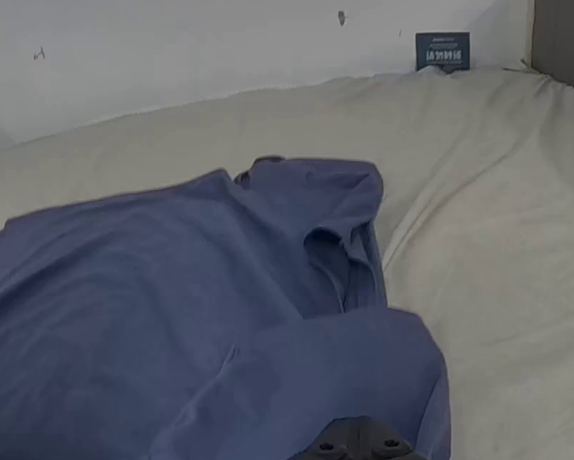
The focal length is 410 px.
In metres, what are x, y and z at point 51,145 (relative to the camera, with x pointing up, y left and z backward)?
(0.234, 0.655, -1.005)

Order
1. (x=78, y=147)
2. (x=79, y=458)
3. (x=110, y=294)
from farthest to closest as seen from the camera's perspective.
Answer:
1. (x=78, y=147)
2. (x=110, y=294)
3. (x=79, y=458)

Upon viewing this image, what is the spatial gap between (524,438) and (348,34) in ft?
3.783

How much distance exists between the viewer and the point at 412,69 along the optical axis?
1.158 metres

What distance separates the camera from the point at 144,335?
0.345 metres

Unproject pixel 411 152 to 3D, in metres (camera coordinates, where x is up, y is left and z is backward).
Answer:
(0.117, -0.184, -0.579)

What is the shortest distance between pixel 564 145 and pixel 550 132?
0.171 feet

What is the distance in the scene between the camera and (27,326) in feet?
1.231

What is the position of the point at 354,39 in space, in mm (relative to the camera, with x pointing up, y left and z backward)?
(571, -184, -1119)

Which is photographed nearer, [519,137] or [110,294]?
[110,294]

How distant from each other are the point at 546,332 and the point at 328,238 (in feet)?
0.723

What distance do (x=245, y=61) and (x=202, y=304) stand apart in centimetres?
97.9

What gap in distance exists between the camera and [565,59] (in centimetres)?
82.0

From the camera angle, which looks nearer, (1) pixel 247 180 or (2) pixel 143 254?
(2) pixel 143 254

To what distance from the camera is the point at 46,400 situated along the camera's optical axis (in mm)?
294

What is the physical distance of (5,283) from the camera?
43.2 cm

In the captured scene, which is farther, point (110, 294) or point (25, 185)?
point (25, 185)

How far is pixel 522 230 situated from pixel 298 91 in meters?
0.736

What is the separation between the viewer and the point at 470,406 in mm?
246

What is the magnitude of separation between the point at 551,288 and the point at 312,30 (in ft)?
3.395

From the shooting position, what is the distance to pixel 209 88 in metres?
1.201

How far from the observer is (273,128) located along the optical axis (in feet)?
2.497

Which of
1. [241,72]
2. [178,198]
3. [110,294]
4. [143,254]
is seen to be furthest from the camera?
[241,72]
